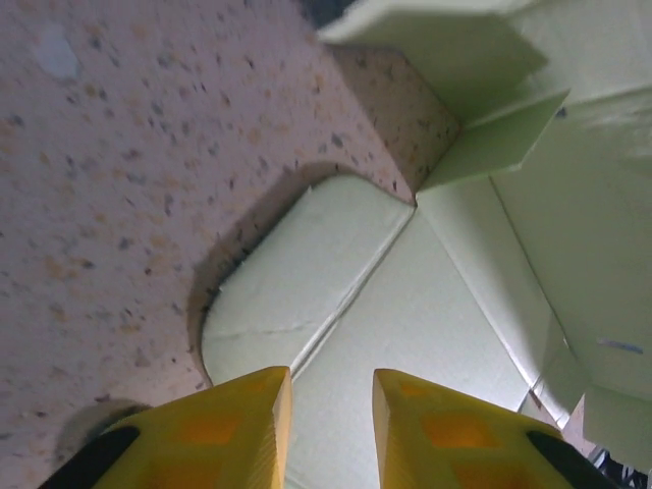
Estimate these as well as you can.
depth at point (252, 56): 10.4 centimeters
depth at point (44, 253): 8.4 centimeters
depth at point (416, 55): 13.3 centimeters
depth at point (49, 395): 8.8 centimeters
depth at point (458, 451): 5.7 centimeters
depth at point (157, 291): 9.8 centimeters
